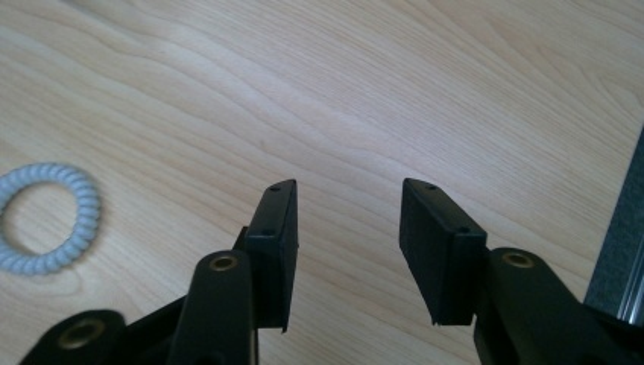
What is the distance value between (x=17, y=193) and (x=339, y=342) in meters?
0.171

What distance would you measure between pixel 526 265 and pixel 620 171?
179 millimetres

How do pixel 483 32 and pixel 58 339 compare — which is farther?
pixel 483 32

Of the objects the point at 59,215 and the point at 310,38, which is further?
the point at 310,38

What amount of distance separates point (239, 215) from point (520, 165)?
155mm

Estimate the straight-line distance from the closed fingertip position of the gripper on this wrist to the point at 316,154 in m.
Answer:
0.066

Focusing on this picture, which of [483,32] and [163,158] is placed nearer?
[163,158]

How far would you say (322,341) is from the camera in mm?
158

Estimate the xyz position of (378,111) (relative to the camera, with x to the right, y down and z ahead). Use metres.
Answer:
(0.032, -0.039, 0.181)

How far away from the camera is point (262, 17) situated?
18.8 cm

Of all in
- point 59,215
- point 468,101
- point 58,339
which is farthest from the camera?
point 468,101

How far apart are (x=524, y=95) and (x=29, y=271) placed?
269 millimetres

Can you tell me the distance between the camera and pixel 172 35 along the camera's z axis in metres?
0.182

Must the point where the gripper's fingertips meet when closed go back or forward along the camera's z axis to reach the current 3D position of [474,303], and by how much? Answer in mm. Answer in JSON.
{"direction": "back", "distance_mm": 38}

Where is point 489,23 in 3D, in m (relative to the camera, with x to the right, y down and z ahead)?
(0.102, -0.096, 0.199)

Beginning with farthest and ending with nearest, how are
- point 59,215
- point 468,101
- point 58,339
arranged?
point 468,101 > point 59,215 > point 58,339

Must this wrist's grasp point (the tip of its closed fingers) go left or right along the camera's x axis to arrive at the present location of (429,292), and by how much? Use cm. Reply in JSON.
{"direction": "right", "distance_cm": 1.8}

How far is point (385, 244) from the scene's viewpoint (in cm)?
16.8

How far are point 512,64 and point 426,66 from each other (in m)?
0.053

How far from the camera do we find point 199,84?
0.581ft

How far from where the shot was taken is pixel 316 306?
0.525 ft

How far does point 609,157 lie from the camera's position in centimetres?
18.9

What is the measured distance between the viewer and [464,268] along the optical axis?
0.073 meters

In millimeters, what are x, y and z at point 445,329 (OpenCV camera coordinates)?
(62, 73, 164)

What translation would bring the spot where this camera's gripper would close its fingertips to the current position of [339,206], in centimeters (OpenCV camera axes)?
(0.0, 0.6, 5.7)

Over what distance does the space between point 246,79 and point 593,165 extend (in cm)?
20.1

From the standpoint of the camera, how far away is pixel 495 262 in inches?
2.70
